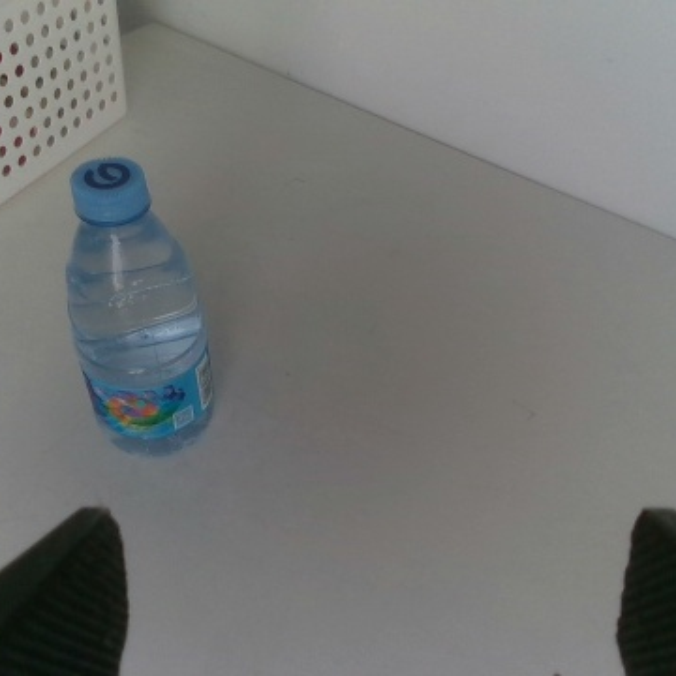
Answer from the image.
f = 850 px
The real-world width of the bottle is close to 59 millimeters.
The image puts the bottle at a depth of 383 millimeters.
